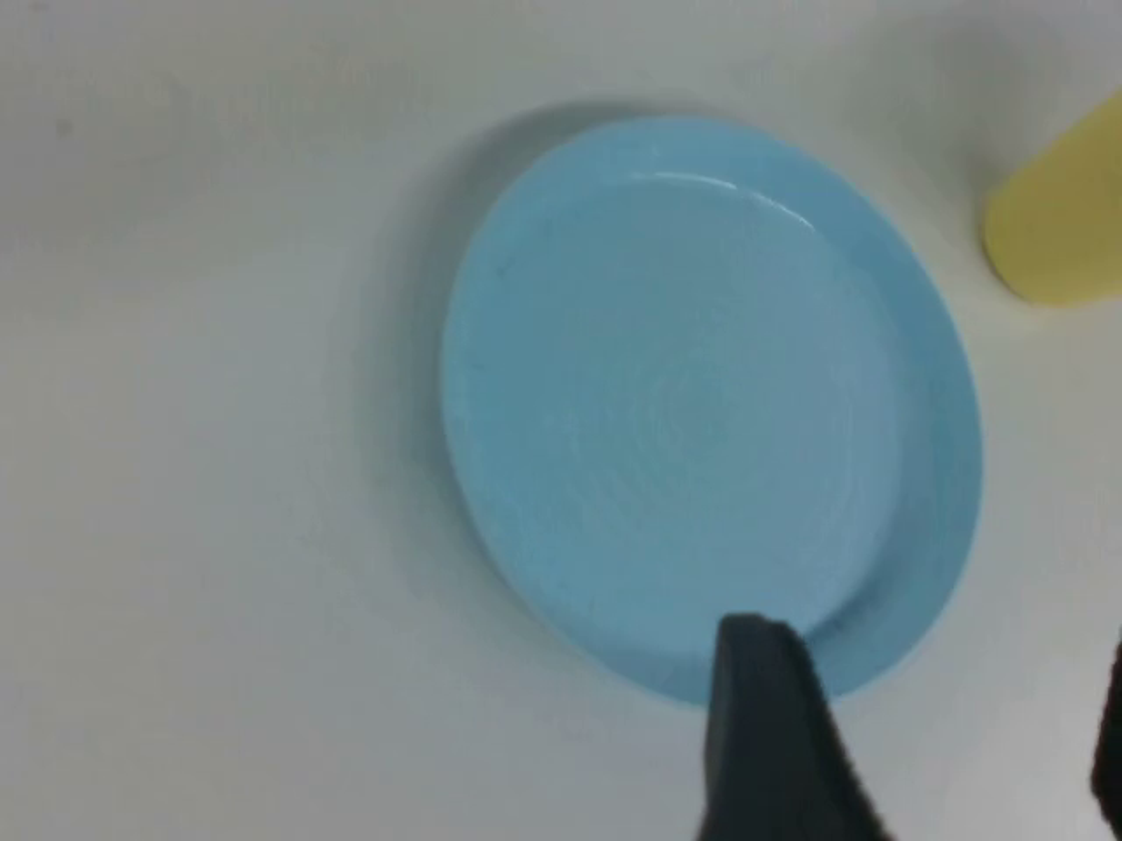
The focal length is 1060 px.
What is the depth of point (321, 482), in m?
0.293
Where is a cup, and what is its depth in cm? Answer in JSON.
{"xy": [1061, 218], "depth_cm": 37.3}
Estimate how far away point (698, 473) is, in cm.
32.7
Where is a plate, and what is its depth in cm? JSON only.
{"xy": [702, 388], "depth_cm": 33.8}
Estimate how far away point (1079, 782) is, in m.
0.355
